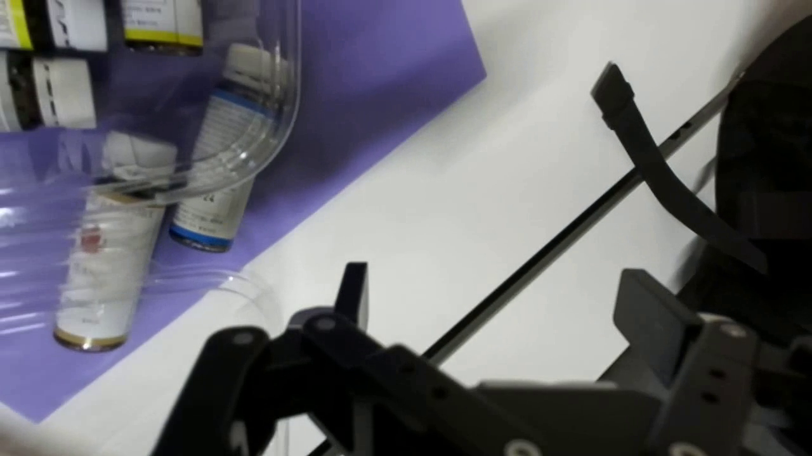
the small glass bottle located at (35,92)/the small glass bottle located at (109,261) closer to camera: small glass bottle located at (35,92)
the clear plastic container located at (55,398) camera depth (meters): 0.19
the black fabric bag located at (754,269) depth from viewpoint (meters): 0.40
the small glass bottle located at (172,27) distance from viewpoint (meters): 0.15
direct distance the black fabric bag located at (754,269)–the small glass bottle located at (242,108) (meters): 0.43
